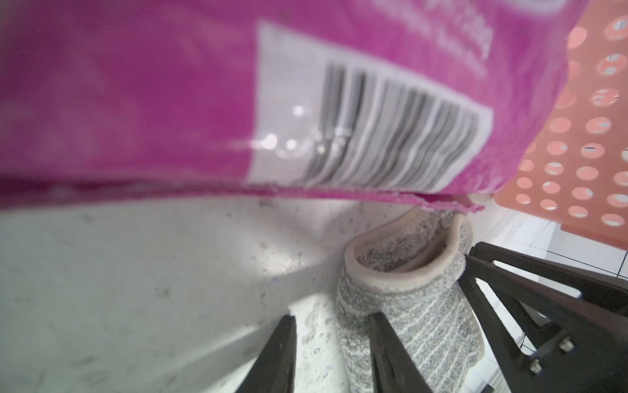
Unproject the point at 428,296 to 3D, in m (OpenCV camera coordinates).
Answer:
(0.052, 0.045, 0.106)

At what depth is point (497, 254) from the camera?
156 mm

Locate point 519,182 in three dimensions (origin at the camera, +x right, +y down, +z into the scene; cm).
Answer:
(14.9, -1.0, 16.4)

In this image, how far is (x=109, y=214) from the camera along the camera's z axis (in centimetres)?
5.3

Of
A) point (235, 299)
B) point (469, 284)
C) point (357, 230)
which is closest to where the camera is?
point (235, 299)

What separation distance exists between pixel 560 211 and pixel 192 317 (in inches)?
8.87

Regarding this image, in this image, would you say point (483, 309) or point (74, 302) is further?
point (483, 309)

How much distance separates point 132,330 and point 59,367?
0.048ft

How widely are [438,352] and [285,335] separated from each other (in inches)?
4.21

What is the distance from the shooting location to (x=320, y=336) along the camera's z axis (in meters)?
0.109

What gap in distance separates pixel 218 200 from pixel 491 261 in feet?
0.604

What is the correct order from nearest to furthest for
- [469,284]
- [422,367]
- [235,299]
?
[235,299], [422,367], [469,284]

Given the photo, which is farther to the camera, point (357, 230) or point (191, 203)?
point (357, 230)

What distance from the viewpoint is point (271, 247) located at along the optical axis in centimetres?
8.1

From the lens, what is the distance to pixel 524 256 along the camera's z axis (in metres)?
0.150

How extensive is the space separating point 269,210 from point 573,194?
0.631 ft

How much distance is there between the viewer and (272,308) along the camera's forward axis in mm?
88

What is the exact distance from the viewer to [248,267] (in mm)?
78

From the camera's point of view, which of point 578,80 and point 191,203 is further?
point 578,80

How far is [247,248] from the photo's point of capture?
0.076 metres

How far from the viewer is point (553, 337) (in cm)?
11.8

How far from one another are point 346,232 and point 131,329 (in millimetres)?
79

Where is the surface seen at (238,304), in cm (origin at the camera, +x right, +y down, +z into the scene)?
(-3.0, 3.6, 7.9)
